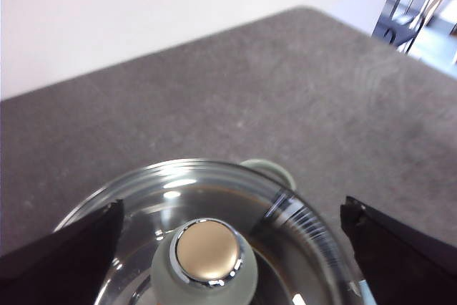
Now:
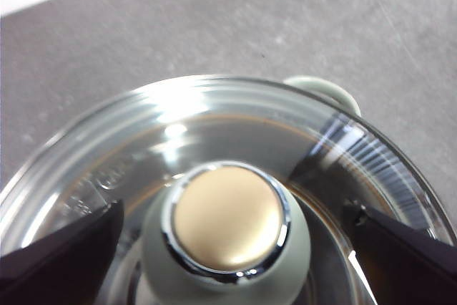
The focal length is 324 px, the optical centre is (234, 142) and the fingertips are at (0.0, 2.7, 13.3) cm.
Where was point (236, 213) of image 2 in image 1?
[213, 248]
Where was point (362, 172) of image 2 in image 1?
[302, 234]
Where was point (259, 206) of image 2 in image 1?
[226, 245]
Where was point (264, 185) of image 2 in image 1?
[230, 233]
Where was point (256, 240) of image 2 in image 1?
[224, 264]
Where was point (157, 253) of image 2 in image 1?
[160, 274]
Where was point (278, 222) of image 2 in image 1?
[237, 254]
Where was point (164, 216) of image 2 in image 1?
[172, 246]
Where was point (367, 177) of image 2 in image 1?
[305, 238]
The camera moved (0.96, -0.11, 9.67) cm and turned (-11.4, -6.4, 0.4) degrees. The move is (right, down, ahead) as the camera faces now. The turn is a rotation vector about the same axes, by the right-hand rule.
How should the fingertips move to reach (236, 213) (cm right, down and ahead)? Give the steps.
Same point in image 1: (213, 248)
Lens distortion: small
Corrected for the turn = (213, 248) rotated by (11.4, 6.4, -0.4) degrees = (250, 180)
Shift in y = 180 - 213 = -33 px
Pixels from centre = 180 - 142 = 38 px
Depth = (focal length * move down - pixels from centre * move ahead) / shift = (324 * (-0.11) - 38 * 9.67) / (-33) = (-35.64 - 367.46) / (-33) = -403.1 / (-33) = 12.2 cm
Right of the camera = (x - centre x) * depth / focal length = (236 - 234) * 12.2 / 324 = 0.1 cm
Down from the camera = (y - centre y) * depth / focal length = (213 - 142) * 12.2 / 324 = 2.7 cm
From the fingertips = (right, down, depth) - fingertips = (0.1, 2.7, 12.2) - (0.0, 2.7, 13.3) = (0.1, 0.0, -1.1) cm
Between the fingers? yes
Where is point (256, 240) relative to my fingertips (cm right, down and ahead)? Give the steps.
Same point in image 1: (224, 264)
Lens distortion: small
Corrected for the turn = (224, 264) rotated by (11.4, 6.4, -0.4) degrees = (261, 195)
Shift in y = 195 - 240 = -45 px
Pixels from centre = 195 - 142 = 53 px
Depth = (focal length * move down - pixels from centre * move ahead) / shift = (324 * (-0.11) - 53 * 9.67) / (-45) = (-35.64 - 512.51) / (-45) = -548.15 / (-45) = 12.2 cm
Right of the camera = (x - centre x) * depth / focal length = (256 - 234) * 12.2 / 324 = 0.8 cm
Down from the camera = (y - centre y) * depth / focal length = (240 - 142) * 12.2 / 324 = 3.7 cm
From the fingertips = (right, down, depth) - fingertips = (0.8, 3.7, 12.2) - (0.0, 2.7, 13.3) = (0.8, 1.0, -1.1) cm
Between the fingers? yes
